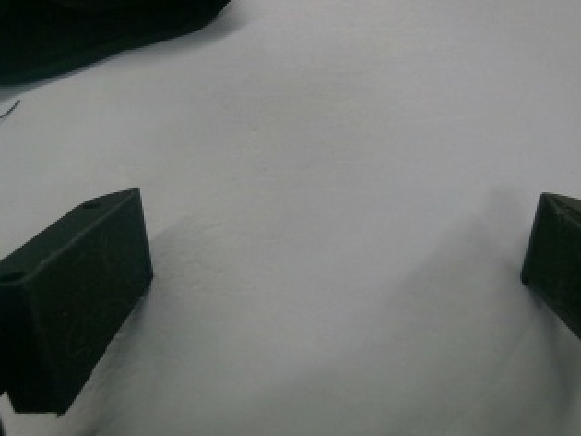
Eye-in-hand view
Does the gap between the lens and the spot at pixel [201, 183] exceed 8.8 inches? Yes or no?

No.

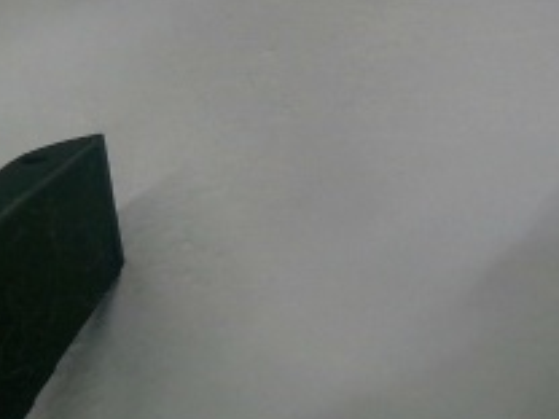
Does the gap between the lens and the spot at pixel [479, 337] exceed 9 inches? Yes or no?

No.

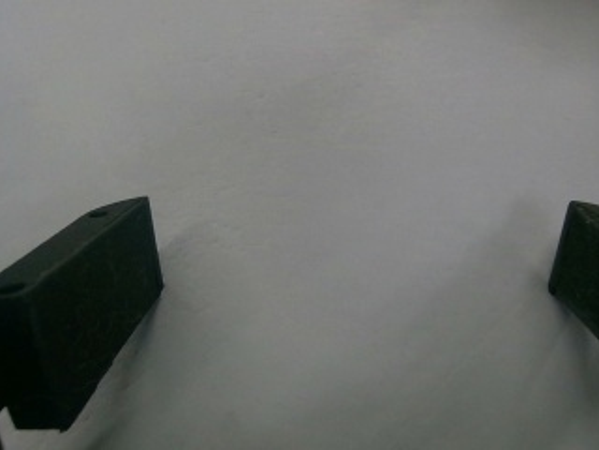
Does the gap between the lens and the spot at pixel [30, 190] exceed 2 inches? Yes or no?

Yes.

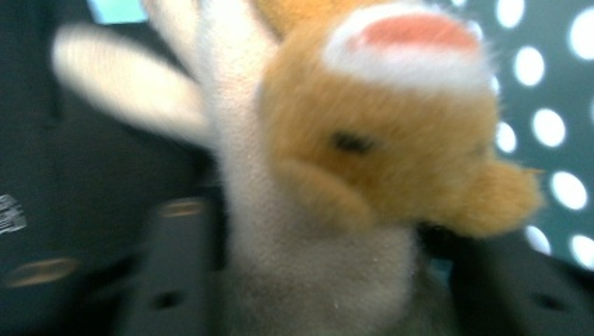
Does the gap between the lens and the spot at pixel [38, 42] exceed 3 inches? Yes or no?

Yes.

